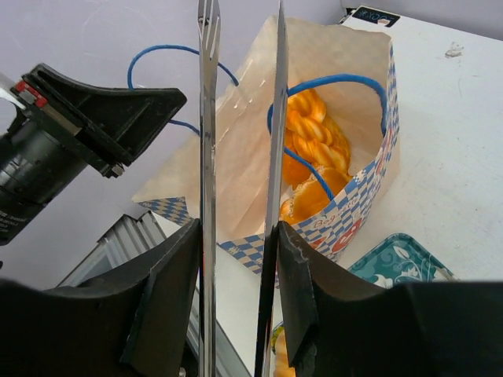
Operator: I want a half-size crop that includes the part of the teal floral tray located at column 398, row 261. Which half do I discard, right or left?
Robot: left
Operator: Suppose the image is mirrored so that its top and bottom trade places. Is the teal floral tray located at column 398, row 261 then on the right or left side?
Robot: right
